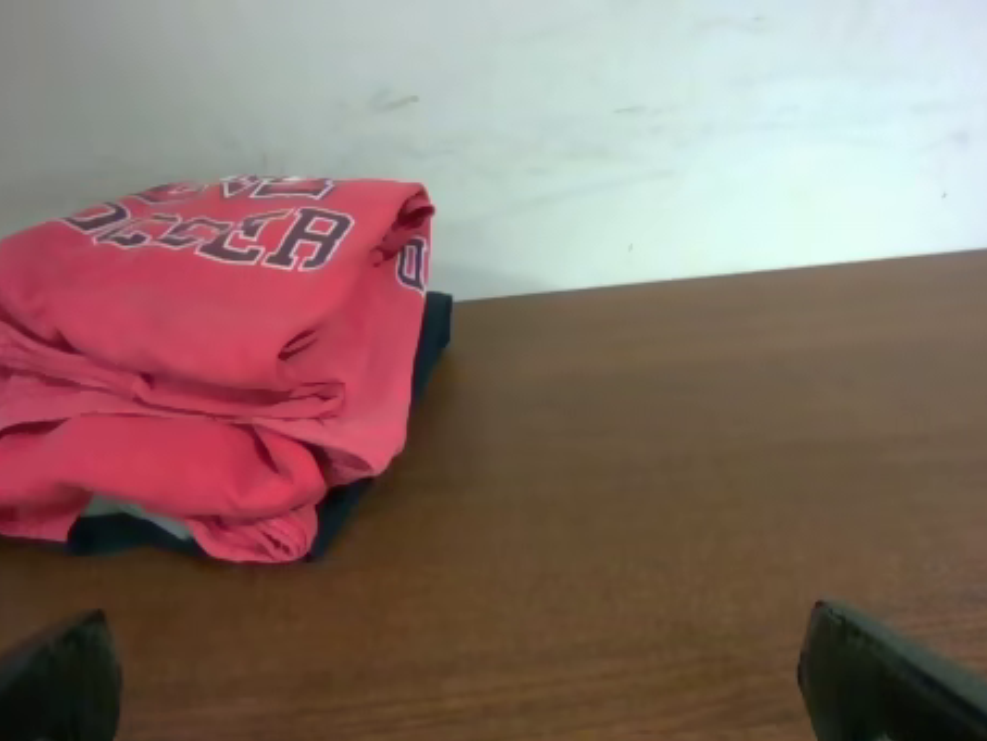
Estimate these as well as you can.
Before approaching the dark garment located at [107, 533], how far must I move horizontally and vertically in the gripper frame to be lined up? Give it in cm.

Move 19.1 cm to the left and 16.1 cm down.

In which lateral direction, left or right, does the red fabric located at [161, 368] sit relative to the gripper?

The red fabric located at [161, 368]? left.

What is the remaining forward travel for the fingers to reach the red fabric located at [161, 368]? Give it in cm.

Estimated 22.7 cm.

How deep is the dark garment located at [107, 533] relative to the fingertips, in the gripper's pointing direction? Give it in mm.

234 mm ahead.

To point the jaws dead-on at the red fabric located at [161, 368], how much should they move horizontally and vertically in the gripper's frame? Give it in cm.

The in-plane displacement from the gripper axis to the red fabric located at [161, 368] amounts to 14.0 cm to the left and 6.1 cm down.

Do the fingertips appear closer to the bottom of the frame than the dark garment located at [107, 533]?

Yes.

